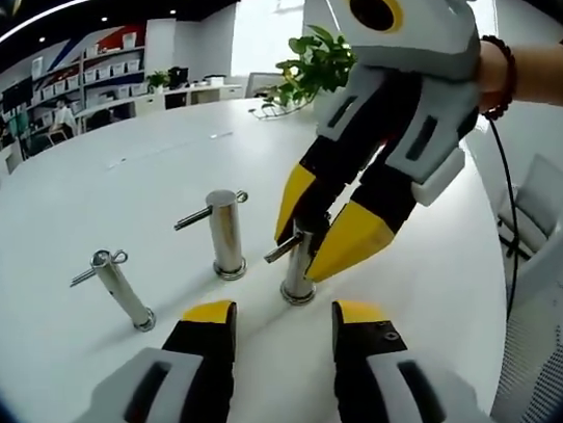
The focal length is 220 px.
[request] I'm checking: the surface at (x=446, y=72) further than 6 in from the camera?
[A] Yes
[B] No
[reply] B
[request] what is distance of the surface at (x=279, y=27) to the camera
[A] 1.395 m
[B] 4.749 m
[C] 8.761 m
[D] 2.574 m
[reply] D
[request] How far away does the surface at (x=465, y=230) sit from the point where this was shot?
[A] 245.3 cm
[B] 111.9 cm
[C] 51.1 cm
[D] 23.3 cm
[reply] D
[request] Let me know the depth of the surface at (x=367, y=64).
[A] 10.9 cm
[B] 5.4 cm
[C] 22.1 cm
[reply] A
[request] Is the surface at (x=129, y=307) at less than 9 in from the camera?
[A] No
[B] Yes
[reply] B
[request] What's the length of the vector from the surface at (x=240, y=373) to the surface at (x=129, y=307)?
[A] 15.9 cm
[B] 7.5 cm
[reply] B
